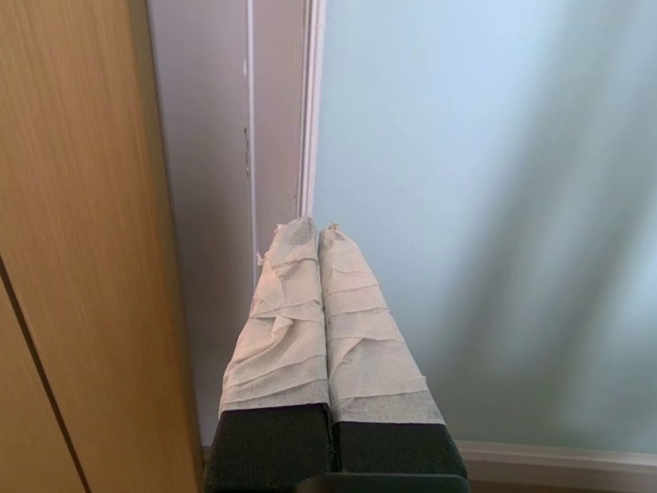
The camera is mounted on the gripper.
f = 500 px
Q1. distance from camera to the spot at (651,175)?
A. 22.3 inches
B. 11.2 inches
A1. A

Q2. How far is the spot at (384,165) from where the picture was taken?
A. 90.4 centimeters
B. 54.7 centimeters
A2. B

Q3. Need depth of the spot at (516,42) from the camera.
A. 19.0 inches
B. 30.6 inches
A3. A

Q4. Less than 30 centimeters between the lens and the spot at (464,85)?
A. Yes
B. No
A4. B

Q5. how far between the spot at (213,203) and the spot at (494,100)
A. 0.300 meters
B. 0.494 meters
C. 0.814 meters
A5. A

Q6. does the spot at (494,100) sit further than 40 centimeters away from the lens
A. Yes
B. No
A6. A

